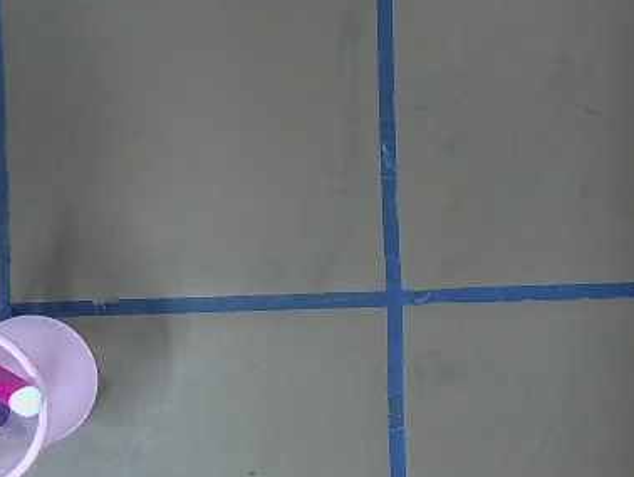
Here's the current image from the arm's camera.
The distance between the camera and the spot at pixel column 79, row 224 comes out to 50.4 centimetres.
From the viewpoint of this photo, the spot at pixel column 609, row 157 is 49.3 centimetres away.
Looking through the camera, the spot at pixel column 207, row 173 is about 50.2 centimetres away.
Along the camera's viewing axis, the spot at pixel column 4, row 15 is 50.6 centimetres out.
